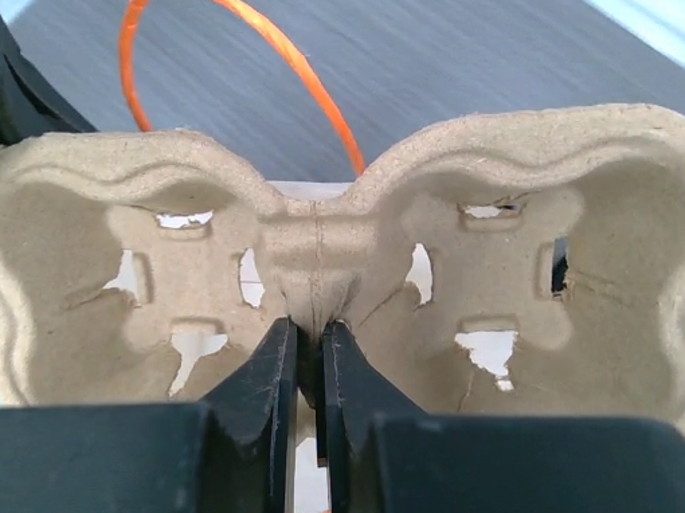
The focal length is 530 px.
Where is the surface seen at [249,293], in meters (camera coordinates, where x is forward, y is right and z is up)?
(0.181, -0.032, -0.013)

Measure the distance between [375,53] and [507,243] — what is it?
0.425m

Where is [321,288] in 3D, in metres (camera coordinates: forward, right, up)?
(0.134, -0.005, -0.008)

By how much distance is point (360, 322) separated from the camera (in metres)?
0.154

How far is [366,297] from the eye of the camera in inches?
5.87

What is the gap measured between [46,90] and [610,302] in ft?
0.625

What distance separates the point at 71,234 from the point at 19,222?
1.6 centimetres

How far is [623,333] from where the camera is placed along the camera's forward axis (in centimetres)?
15.7

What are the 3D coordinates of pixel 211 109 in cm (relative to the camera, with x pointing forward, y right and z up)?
(53.4, -13.4, 15.0)

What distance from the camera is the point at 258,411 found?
8.0 cm

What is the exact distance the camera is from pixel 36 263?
0.502 ft

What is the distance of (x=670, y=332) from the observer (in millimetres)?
143

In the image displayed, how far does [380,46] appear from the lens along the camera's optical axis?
0.542 metres

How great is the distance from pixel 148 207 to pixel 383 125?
39.4cm

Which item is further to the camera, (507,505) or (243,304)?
(243,304)

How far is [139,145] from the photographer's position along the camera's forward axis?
5.03 inches

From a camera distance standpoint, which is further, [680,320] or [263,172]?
[263,172]

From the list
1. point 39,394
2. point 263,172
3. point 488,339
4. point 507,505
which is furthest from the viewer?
point 263,172

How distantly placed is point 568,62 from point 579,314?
44.1 cm

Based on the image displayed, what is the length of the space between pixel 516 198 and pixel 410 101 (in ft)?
1.282

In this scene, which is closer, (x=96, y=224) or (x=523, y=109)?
(x=96, y=224)

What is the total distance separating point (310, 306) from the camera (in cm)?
13.5

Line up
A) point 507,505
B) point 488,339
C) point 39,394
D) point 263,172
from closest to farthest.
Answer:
1. point 507,505
2. point 39,394
3. point 488,339
4. point 263,172
